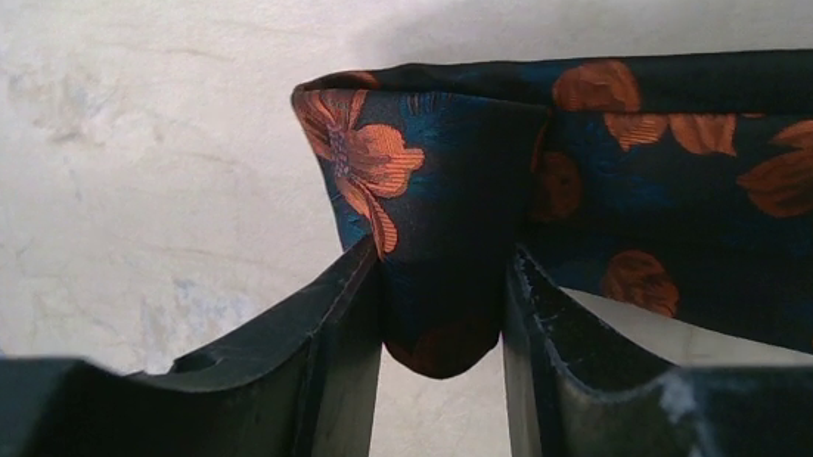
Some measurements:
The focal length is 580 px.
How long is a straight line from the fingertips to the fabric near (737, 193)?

7.1 cm.

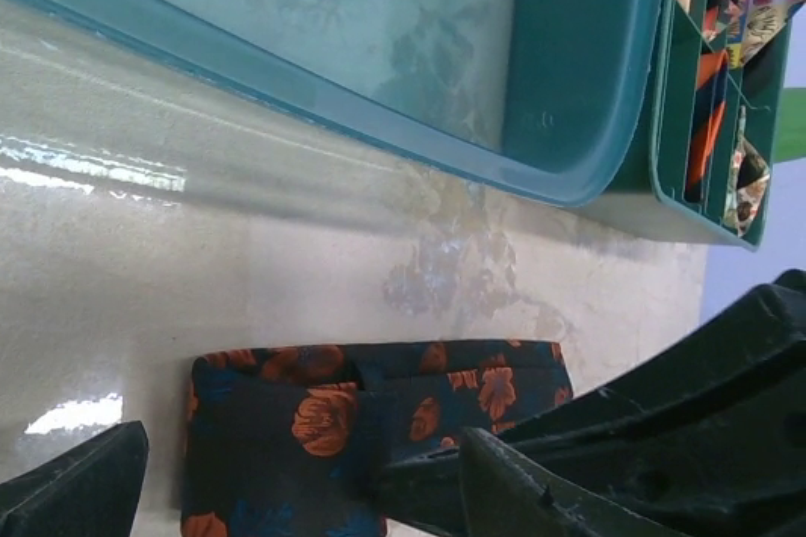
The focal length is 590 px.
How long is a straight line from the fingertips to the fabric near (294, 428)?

3.1 cm.

